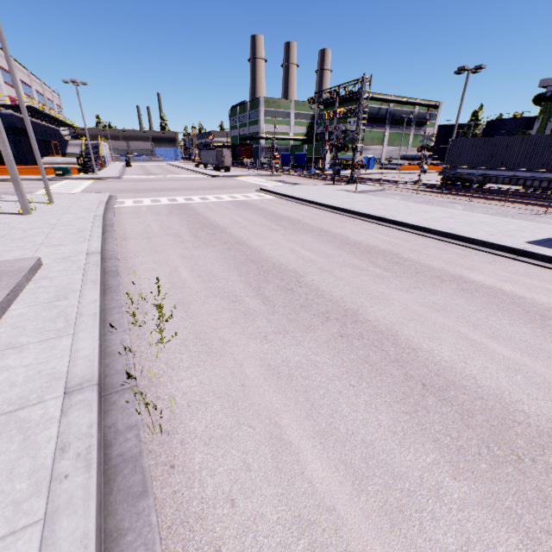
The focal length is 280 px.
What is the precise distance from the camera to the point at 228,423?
10.5ft

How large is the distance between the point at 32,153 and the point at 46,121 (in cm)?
1459

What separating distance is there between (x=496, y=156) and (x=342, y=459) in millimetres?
26708

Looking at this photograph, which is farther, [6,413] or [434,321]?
[434,321]

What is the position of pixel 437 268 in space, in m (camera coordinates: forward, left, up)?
(7.75, -4.54, 0.21)

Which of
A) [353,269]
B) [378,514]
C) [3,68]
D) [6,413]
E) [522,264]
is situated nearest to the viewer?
[378,514]

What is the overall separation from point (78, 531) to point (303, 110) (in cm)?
8018

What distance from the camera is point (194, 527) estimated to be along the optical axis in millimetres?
2303

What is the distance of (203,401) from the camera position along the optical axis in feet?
11.4

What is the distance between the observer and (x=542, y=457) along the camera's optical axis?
2883mm

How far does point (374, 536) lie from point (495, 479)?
4.57ft

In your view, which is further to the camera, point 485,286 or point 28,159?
point 28,159

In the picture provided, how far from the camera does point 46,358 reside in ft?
12.4

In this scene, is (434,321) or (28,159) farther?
(28,159)

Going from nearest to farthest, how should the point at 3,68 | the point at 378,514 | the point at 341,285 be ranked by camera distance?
the point at 378,514, the point at 341,285, the point at 3,68

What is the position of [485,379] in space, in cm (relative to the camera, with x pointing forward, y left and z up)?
(388, -294, -146)

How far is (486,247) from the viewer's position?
936cm

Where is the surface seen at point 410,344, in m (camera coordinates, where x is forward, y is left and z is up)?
(4.59, -2.23, -1.14)

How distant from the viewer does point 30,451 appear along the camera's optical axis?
260 cm

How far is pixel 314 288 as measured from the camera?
21.3ft

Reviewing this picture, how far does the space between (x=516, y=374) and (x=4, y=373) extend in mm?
6927

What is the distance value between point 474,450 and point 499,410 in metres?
0.82

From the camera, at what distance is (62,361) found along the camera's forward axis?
372 cm
